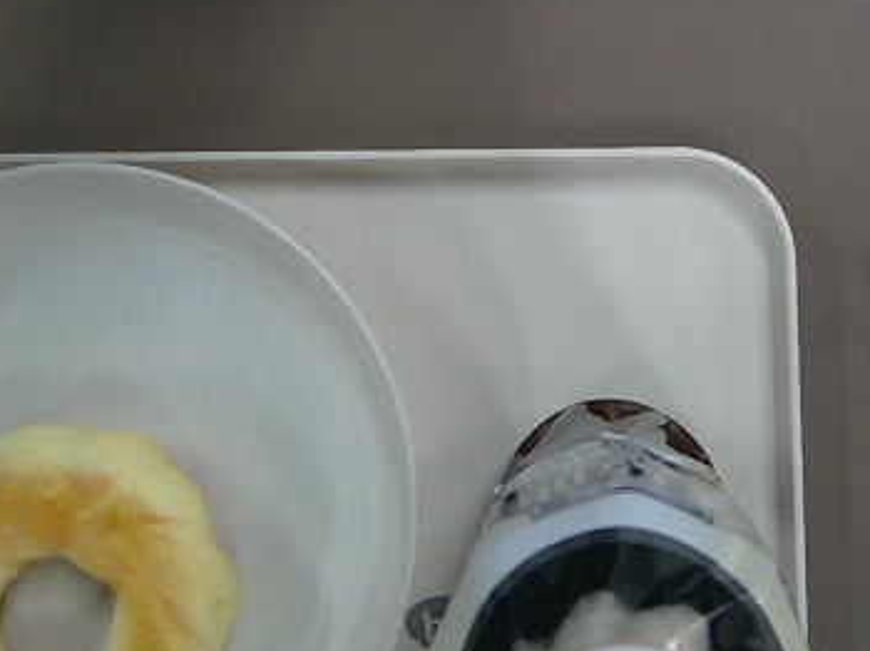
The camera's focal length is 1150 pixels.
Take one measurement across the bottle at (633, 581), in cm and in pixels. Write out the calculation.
Physical size ≈ 6.1 cm
Edges: (461, 581), (779, 581)
Size in pixels = 779 − 461 = 318 px
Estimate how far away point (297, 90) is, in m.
0.363
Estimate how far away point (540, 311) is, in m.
0.354
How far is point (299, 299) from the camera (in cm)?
34.5
